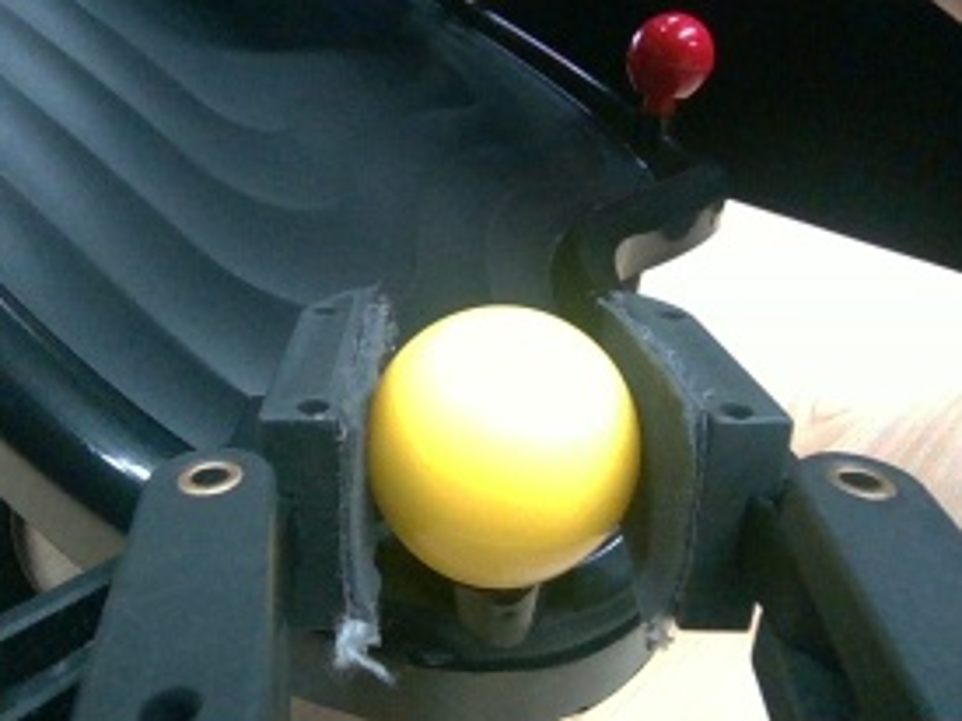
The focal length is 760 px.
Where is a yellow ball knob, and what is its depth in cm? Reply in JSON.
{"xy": [508, 439], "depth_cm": 8.2}
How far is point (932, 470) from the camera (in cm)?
30.8
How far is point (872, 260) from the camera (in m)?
0.49
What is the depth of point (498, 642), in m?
0.11
